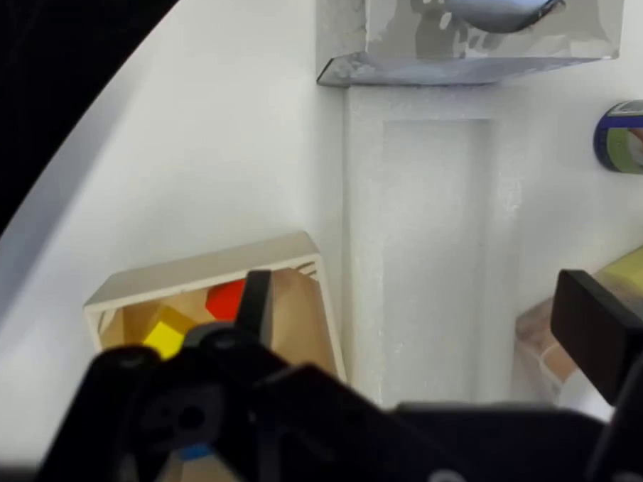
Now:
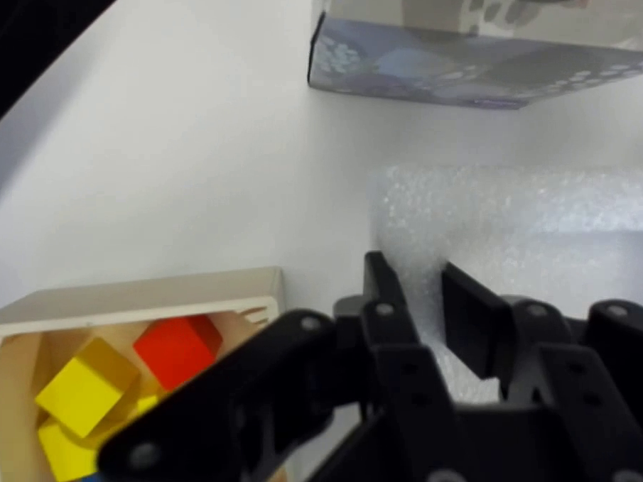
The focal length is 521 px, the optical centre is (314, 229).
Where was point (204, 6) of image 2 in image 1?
[226, 27]
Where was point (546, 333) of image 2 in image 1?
on the gripper
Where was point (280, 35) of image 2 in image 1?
[290, 45]
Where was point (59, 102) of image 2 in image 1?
[115, 118]
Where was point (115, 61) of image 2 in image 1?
[158, 79]
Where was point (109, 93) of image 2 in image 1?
[155, 106]
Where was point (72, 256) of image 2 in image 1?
[139, 242]
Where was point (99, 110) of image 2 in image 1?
[149, 121]
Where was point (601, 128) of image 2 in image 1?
[545, 95]
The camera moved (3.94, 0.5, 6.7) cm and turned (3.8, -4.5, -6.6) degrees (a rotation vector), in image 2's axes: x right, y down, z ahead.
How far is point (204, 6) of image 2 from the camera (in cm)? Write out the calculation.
Match in image 1: (226, 27)
Lens distortion: small
Without the rotation = (226, 27) rotated by (-3.8, 4.5, 6.6) degrees = (290, 61)
Shift in x = 290 - 204 = 86 px
Pixels from centre = 290 - 314 = -24 px
Depth = (focal length · move right - pixels from centre · move ahead) / shift = (521 · 3.94 - (-24) · 6.7) / 86 = (2052.74 - (-160.8)) / 86 = 2213.54 / 86 = 25.7 cm
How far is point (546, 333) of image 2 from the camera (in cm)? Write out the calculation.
Match in image 1: it moves with the camera, so can't triangulate
Depth ≈ 11.8 cm
